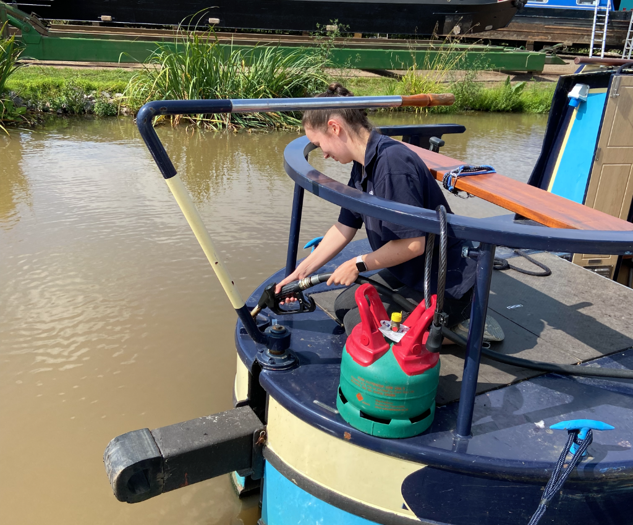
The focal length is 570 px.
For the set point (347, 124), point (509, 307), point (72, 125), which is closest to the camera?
point (347, 124)

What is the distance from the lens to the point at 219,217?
5.11 metres

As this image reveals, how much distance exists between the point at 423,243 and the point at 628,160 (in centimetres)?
214

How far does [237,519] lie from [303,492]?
0.61 m

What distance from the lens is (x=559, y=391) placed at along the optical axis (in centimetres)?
200

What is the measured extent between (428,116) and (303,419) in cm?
870

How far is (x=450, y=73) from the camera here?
35.9 feet

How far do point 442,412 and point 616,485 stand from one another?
542 millimetres

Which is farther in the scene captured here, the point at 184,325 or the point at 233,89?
the point at 233,89

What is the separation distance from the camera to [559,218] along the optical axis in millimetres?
1935

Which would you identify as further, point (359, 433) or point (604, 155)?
point (604, 155)

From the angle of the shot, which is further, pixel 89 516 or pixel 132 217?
pixel 132 217

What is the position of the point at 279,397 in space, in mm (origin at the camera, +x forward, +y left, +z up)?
(1895, 123, -452)

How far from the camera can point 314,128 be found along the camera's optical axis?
7.11 ft

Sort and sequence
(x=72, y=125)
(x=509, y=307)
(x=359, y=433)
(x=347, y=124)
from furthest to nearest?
1. (x=72, y=125)
2. (x=509, y=307)
3. (x=347, y=124)
4. (x=359, y=433)

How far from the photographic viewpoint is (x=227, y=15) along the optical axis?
548 inches

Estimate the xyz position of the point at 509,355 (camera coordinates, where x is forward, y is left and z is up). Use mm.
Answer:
(2137, -727, -351)

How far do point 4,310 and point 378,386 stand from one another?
2902mm

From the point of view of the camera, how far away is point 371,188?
215 centimetres

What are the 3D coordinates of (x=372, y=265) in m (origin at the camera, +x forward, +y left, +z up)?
(1.97, -0.19, -0.01)

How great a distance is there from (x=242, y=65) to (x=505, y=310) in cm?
719

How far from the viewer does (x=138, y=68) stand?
1064cm

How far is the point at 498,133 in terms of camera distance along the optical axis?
28.5ft
